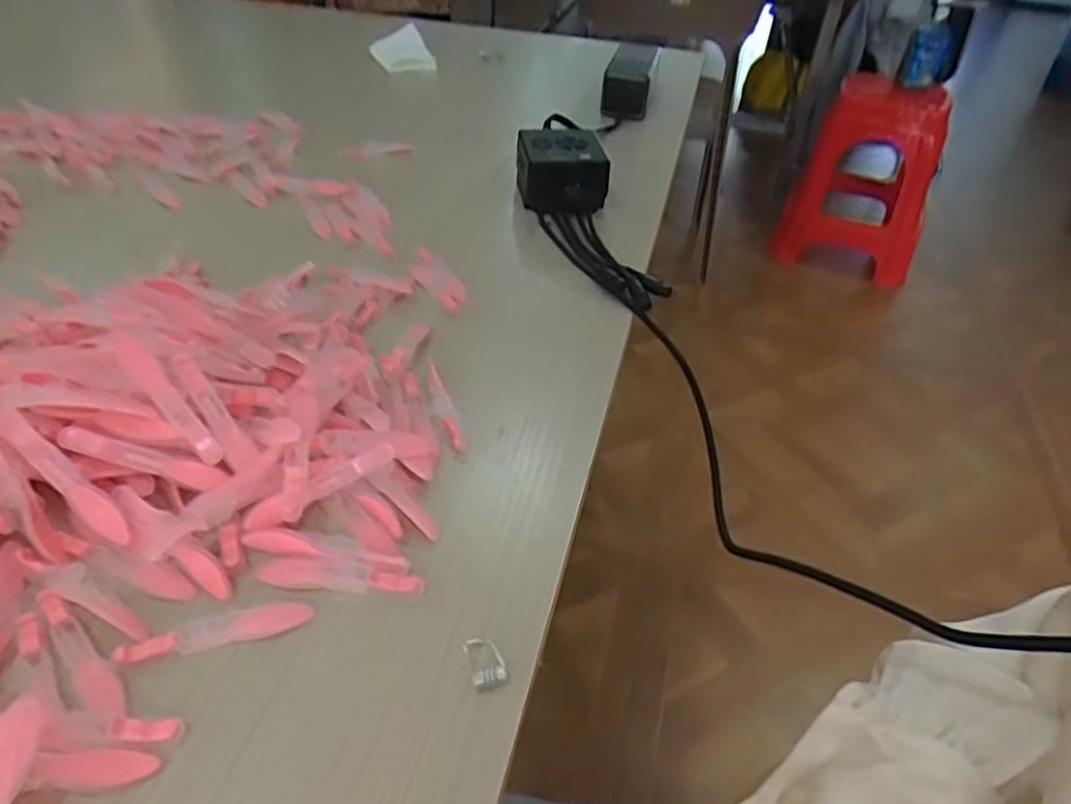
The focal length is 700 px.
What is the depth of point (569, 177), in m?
0.658
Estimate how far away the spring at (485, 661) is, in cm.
30.7
